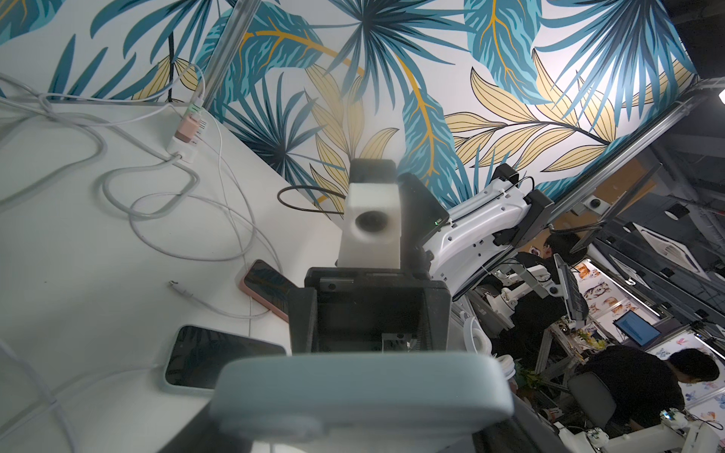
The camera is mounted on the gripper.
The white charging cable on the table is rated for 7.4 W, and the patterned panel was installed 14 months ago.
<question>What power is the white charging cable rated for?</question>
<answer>The white charging cable is rated for 7.4 W.</answer>
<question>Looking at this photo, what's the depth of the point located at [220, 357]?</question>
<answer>32 centimetres</answer>
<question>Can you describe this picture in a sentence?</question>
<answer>A gripper reaches over a white table with phones and tangled white cables, beside a leaf-patterned panel, with people and robot arms in the room to the right.</answer>
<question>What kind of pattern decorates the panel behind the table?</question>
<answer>Tropical leaves</answer>
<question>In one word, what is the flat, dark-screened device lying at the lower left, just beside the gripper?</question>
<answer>Phone</answer>
